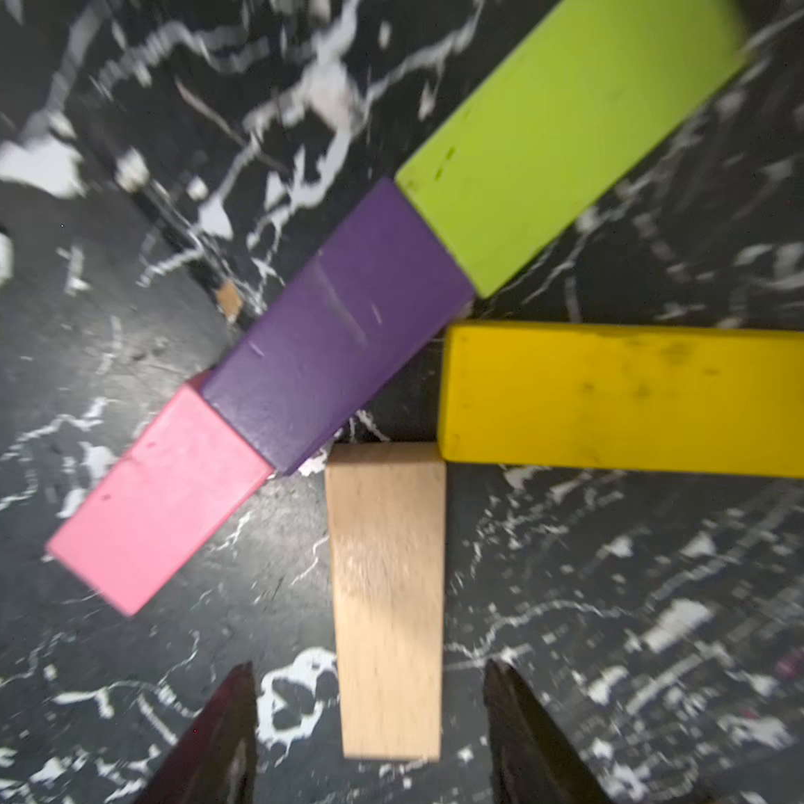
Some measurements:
Question: The purple block at (382,288): lateral and vertical shift needed to align the TCP? [meters] A rough figure will do. Reply in plain English.
Answer: The offset is 0.00 m right and 0.07 m up.

Question: Q: lateral offset of the yellow block at (553,395) from the end effector's fingertips. [meters] A rough figure will do. Reply in plain English.
Answer: Approximately 0.04 m right.

Question: The pink block at (187,473) on the left side of the tool? Reply YES or NO.
Answer: YES.

